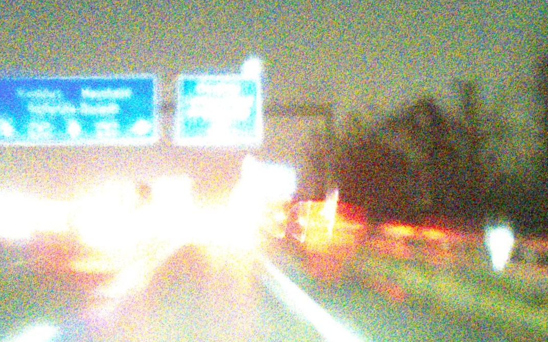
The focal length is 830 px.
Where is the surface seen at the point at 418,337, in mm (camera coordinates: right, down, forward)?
(1854, 2032, 10601)

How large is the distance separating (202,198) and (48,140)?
9.07 metres

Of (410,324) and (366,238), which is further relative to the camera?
(366,238)

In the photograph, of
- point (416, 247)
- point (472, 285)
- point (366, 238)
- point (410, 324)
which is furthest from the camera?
point (366, 238)

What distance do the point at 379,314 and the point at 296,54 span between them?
113 feet

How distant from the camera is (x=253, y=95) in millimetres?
46332

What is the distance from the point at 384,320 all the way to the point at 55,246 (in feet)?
119

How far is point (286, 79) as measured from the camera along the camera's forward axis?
1829 inches

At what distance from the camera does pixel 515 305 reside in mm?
12976

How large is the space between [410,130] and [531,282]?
81.3ft

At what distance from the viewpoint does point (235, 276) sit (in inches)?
1814

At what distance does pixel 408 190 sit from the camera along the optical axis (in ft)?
137

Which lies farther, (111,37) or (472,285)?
(111,37)

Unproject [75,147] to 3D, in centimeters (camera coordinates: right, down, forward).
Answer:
(-1101, -126, 4562)

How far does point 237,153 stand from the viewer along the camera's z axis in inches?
1819

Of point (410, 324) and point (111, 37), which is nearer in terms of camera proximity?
point (410, 324)

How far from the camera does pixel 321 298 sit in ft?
49.4

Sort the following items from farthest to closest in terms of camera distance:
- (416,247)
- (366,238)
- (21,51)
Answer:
(21,51) → (366,238) → (416,247)

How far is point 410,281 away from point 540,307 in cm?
736

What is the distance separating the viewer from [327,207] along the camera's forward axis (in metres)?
46.7

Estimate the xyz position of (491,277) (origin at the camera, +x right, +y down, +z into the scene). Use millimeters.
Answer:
(4108, 1918, 15772)

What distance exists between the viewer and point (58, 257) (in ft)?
148

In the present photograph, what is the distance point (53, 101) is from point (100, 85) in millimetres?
2726
